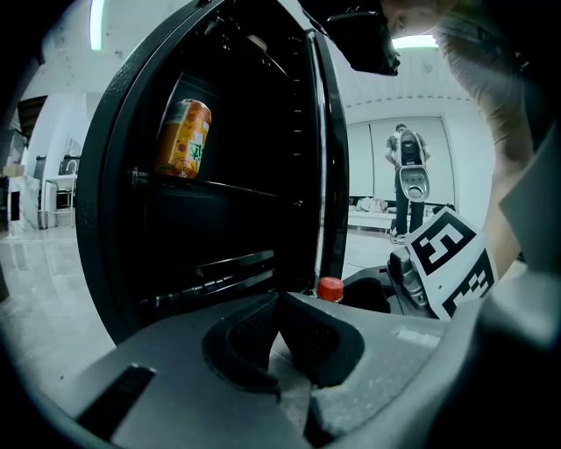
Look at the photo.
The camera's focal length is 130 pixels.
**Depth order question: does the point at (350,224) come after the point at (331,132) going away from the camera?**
Yes

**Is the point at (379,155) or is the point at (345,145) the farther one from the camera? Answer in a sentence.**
It would be the point at (379,155).

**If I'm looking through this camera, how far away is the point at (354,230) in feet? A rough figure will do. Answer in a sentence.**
I'd estimate 9 ft.

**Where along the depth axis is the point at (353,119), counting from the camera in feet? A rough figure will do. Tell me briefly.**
8 ft from the camera.

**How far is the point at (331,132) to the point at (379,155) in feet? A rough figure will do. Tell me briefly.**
About 11 ft.

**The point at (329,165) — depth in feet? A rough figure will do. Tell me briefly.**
Maybe 1 ft.

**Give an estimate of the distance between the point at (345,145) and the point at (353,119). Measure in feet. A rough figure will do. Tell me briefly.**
Somewhere around 12 ft.

